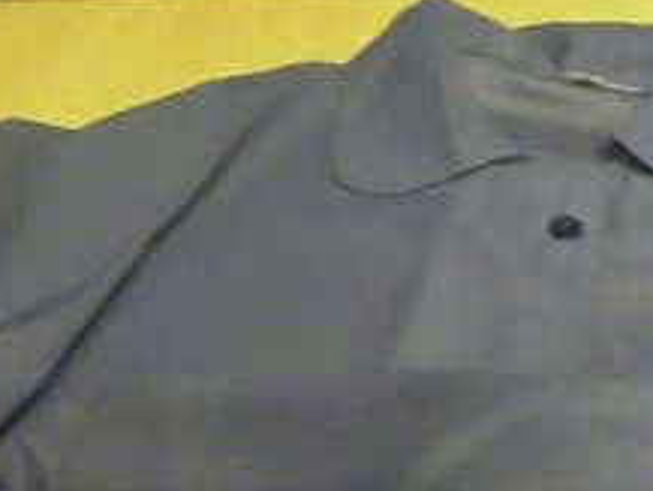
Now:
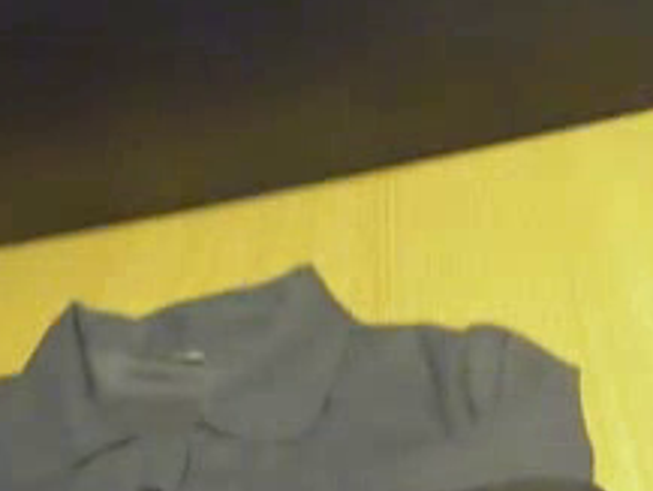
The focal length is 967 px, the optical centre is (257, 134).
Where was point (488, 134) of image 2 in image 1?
out of view
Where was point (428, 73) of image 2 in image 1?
out of view
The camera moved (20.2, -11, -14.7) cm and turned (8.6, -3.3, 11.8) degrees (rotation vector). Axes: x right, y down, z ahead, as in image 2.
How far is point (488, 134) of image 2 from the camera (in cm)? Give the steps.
Match in image 1: out of view, so can't triangulate
Depth by eye: about 66.9 cm
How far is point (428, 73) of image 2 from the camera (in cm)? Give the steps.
Match in image 1: out of view, so can't triangulate
Depth by eye: about 63.5 cm
